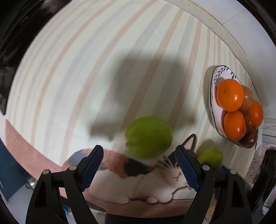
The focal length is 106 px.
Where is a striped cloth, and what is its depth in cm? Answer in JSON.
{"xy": [103, 60], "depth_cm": 14.4}
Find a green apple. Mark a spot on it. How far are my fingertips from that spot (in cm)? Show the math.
Where the fingertips would meet: at (138, 144), depth ~ 13.1 cm
Green apple: at (149, 137), depth ~ 11.2 cm
Ahead = object depth - fingertip depth = 11.2 - 13.1 = -1.9 cm
Right of the fingertips ~ 1.2 cm
Down from the fingertips ~ -1.3 cm
Straight-line distance = sqrt(ahead**2 + right**2 + down**2) = sqrt((-1.9)**2 + 1.2**2 + (-1.3)**2) = 2.6 cm
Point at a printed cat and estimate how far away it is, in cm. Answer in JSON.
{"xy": [138, 174], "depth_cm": 16.2}
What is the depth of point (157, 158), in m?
0.166
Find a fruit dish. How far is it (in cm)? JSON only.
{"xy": [222, 72], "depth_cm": 17.0}
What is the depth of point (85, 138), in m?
0.144
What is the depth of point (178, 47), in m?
0.166
